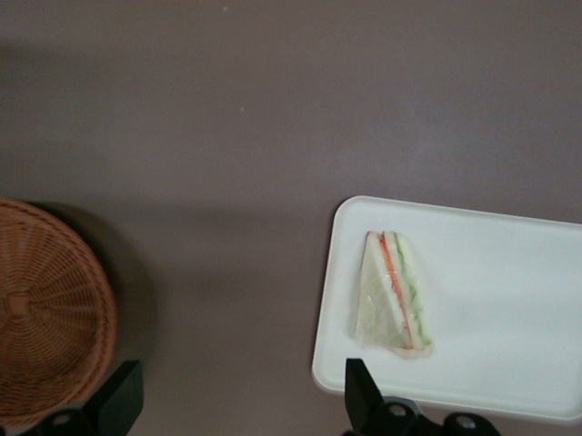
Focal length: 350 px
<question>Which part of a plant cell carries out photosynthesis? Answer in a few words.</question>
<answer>The chloroplast</answer>
<question>I want to know how far the sandwich @ (394, 292) is from the camera. [centimetres] Round it. Leave out the unit.</question>
<answer>43</answer>
<question>Guess how far the spot at pixel (5, 176) is from the lens. [centimetres] Round it. Leave out the unit.</question>
<answer>46</answer>
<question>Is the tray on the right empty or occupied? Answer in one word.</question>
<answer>Occupied</answer>
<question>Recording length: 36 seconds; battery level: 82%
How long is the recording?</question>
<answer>The recording is 36 seconds long.</answer>
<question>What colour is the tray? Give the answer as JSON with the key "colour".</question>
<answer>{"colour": "white"}</answer>
<question>Give the depth of the spot at pixel (555, 315) relative to the camera. [centimetres] Round it. Leave out the unit.</question>
<answer>45</answer>
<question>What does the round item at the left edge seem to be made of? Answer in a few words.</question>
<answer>Woven wicker or rattan</answer>
